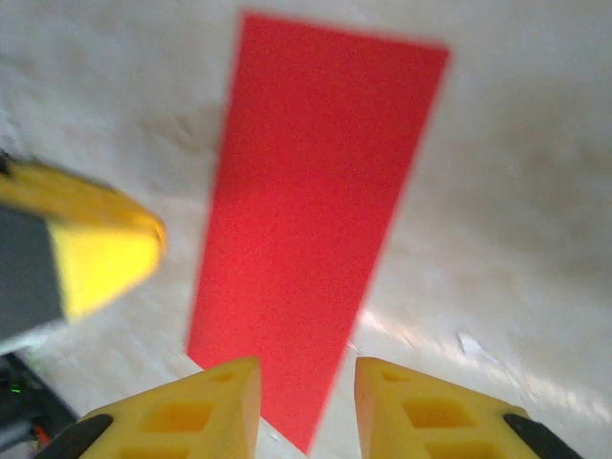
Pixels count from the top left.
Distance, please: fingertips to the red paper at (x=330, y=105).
10.6 centimeters in a straight line.
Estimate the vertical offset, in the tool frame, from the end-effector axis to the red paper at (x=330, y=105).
Move 5.3 centimeters up.
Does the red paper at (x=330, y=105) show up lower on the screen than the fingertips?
No.
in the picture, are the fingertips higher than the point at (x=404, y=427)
Yes.
